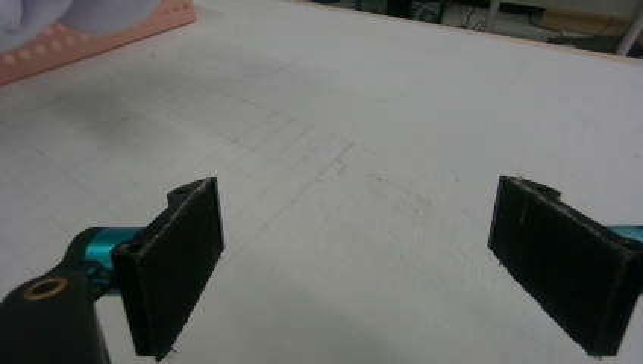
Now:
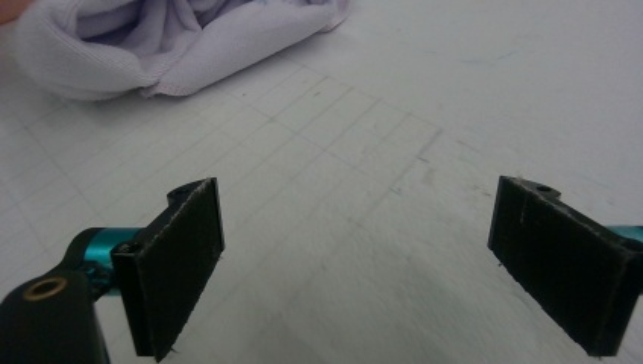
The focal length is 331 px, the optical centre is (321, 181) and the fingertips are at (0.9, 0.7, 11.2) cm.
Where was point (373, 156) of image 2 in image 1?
[305, 161]
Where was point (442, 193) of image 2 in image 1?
[350, 180]
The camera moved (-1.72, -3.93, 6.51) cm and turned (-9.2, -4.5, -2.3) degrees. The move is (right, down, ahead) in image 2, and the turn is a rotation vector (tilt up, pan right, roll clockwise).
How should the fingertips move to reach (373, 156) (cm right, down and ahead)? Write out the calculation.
Same point in image 1: (305, 161)
Lens distortion: small
Corrected for the turn = (305, 161) rotated by (9.2, 4.5, 2.3) degrees = (333, 107)
Parallax in y = 107 − 156 = -49 px
Pixels from centre = 107 − 181 = -74 px
Depth = (focal length × move down − pixels from centre × move ahead) / parallax = (331 × (-3.93) − (-74) × 6.51) / (-49) = (-1300.83 − (-481.74)) / (-49) = -819.09 / (-49) = 16.7 cm
Right of the camera = (x − centre x) × depth / focal length = (373 − 321) × 16.7 / 331 = 2.6 cm
Down from the camera = (y − centre y) × depth / focal length = (156 − 181) × 16.7 / 331 = -1.3 cm
Offset = (right, down, depth) − fingertips = (2.6, -1.3, 16.7) − (0.9, 0.7, 11.2) = (1.7, -2.0, 5.5) cm
Would closing now pinch that exact spot? no
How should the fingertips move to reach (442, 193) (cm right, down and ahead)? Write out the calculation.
Same point in image 1: (350, 180)
Lens distortion: small
Corrected for the turn = (350, 180) rotated by (9.2, 4.5, 2.3) degrees = (378, 128)
Parallax in y = 128 − 193 = -65 px
Pixels from centre = 128 − 181 = -53 px
Depth = (focal length × move down − pixels from centre × move ahead) / parallax = (331 × (-3.93) − (-53) × 6.51) / (-65) = (-1300.83 − (-345.03)) / (-65) = -955.8 / (-65) = 14.7 cm
Right of the camera = (x − centre x) × depth / focal length = (442 − 321) × 14.7 / 331 = 5.4 cm
Down from the camera = (y − centre y) × depth / focal length = (193 − 181) × 14.7 / 331 = 0.5 cm
Offset = (right, down, depth) − fingertips = (5.4, 0.5, 14.7) − (0.9, 0.7, 11.2) = (4.5, -0.2, 3.5) cm
Would closing now pinch that exact spot? no
